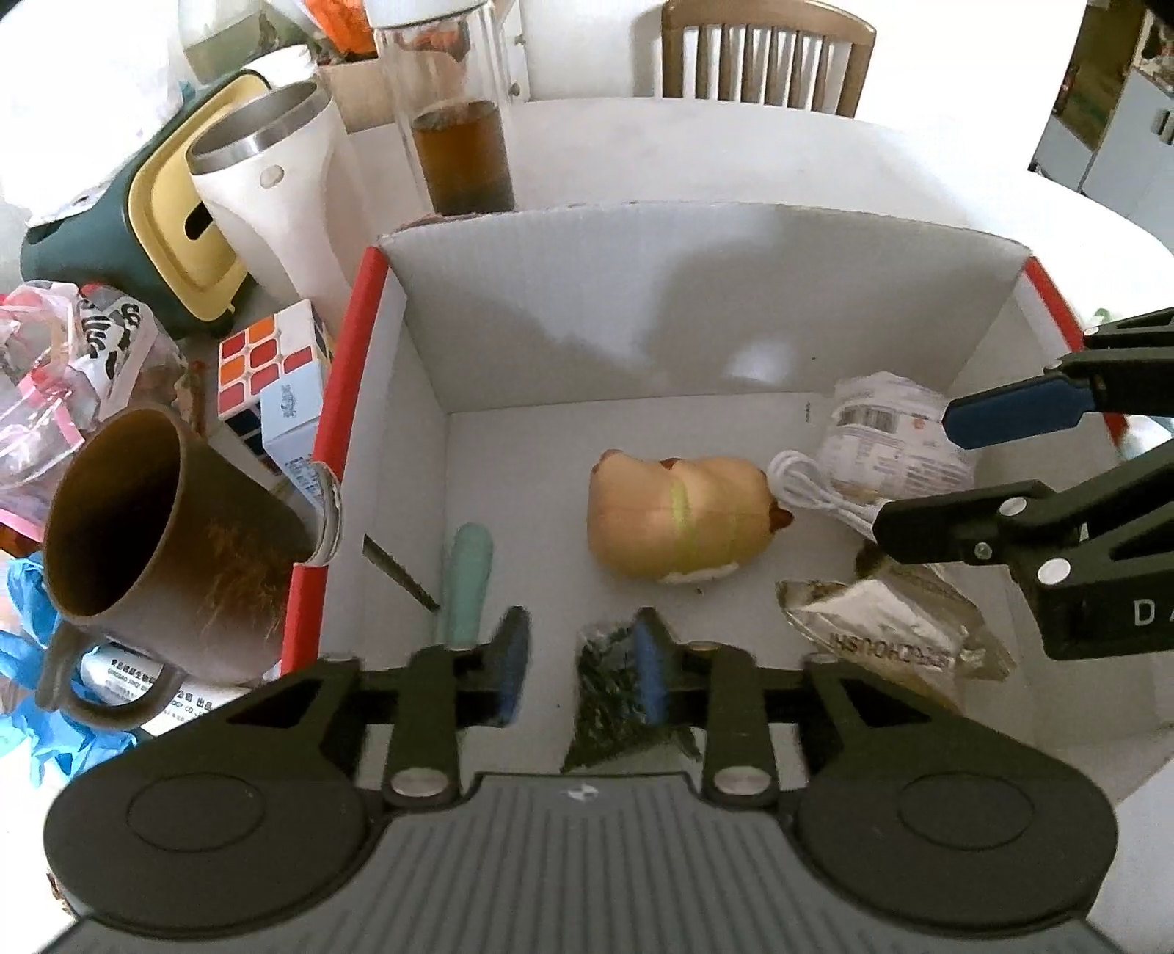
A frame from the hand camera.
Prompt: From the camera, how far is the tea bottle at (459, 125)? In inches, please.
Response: 9.7

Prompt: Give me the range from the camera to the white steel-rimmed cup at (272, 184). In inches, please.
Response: 8.1

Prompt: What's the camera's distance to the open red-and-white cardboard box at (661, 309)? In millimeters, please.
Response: 212

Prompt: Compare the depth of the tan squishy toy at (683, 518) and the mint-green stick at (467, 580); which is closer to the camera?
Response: tan squishy toy

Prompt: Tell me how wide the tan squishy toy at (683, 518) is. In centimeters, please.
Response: 4.5

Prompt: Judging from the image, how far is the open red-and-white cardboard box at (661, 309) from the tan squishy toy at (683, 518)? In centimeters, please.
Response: 8.6

